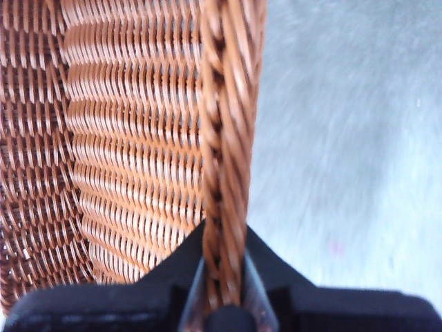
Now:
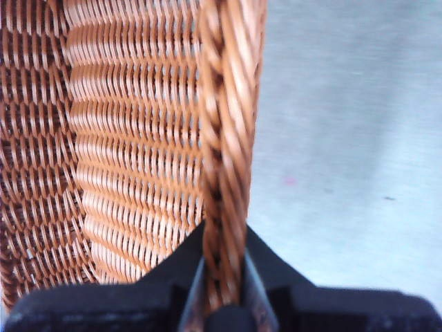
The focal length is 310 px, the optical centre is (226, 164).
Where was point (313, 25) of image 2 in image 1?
[354, 36]
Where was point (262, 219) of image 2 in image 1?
hidden
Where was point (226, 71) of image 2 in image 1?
moved
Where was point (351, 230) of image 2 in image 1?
hidden
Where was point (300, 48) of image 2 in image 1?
[337, 72]
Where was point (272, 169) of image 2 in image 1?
[311, 234]
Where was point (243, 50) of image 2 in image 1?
moved
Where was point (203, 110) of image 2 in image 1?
moved
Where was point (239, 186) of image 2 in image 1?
moved
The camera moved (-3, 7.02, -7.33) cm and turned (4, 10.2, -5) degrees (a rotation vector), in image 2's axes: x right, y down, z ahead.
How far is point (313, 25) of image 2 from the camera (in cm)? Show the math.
In image 1: (354, 36)
Lens distortion: small
With the camera's turn undone = (354, 36) rotated by (-4, -10.2, 5) degrees = (300, 75)
Disparity in y = 75 - 25 = 50 px
Pixels from centre = 75 - 164 = -89 px
Depth = (focal length * move down - pixels from centre * move ahead) / disparity = (310 * 7.02 - (-89) * (-7.33)) / 50 = (2176.2 - 652.37) / 50 = 1523.83 / 50 = 30.5 cm
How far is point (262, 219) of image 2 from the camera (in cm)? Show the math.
In image 1: hidden, so can't triangulate
Depth by eye ≈ 32.6 cm
